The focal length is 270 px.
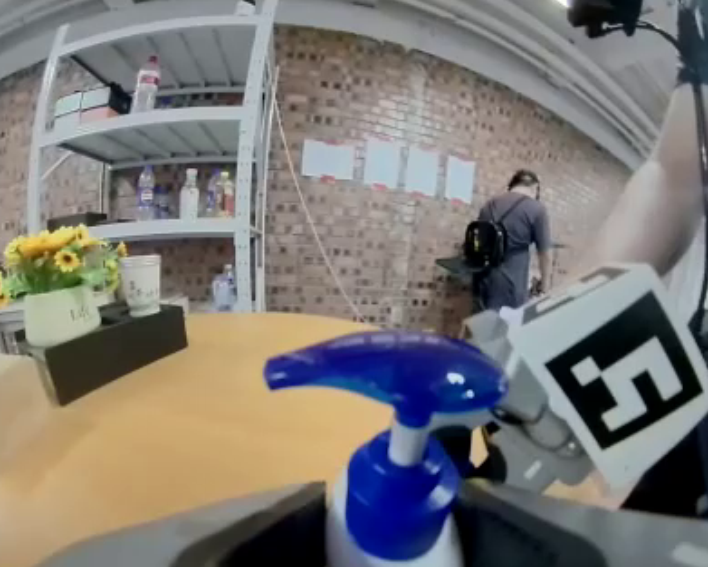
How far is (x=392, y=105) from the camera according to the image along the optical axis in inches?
64.25

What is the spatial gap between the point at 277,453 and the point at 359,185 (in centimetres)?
162.0

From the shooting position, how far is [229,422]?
265mm

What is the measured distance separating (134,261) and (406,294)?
158.8 cm

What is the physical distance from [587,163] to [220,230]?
296.5cm

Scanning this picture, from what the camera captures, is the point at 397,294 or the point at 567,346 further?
the point at 397,294

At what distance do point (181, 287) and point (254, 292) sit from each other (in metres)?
0.449

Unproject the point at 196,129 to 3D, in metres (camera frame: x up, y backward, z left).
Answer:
(0.652, -1.029, 0.637)

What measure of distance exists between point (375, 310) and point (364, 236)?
47.7cm

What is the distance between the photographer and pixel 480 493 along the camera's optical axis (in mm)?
63

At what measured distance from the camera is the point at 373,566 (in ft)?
0.172

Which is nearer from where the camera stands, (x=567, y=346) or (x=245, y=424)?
(x=567, y=346)

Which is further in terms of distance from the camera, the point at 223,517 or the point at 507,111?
the point at 507,111

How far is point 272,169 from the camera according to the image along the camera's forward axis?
1546 mm

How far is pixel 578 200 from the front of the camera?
2.044 metres

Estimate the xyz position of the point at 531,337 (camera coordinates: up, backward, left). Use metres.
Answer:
(-0.018, -0.087, -0.065)

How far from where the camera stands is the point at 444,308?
1889mm

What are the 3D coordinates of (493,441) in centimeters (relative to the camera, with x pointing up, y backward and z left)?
(-7.8, -11.4, -7.2)

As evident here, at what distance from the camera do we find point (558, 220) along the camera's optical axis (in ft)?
6.607

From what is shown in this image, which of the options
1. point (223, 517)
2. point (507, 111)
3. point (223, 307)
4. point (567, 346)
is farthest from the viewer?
point (507, 111)

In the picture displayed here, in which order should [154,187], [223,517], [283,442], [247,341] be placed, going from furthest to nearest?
[154,187]
[247,341]
[283,442]
[223,517]

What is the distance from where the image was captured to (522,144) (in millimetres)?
1857

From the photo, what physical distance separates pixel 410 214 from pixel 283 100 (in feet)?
3.323
